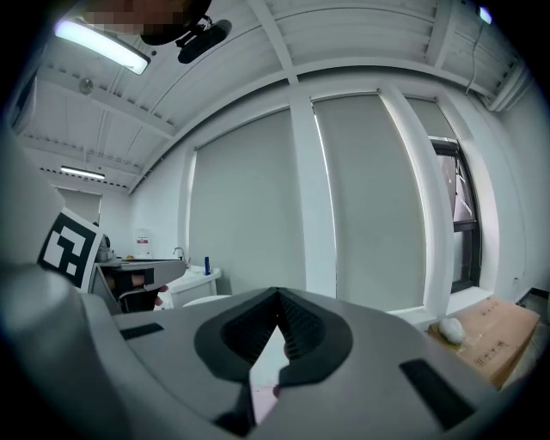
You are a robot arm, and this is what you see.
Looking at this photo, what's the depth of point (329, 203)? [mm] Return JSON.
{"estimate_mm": 869}
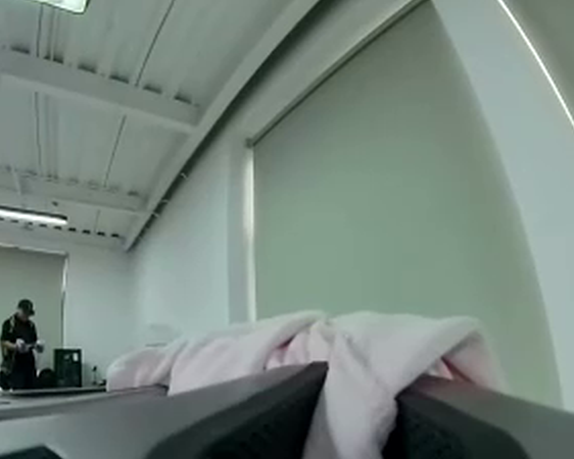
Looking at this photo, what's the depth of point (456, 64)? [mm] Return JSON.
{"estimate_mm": 983}
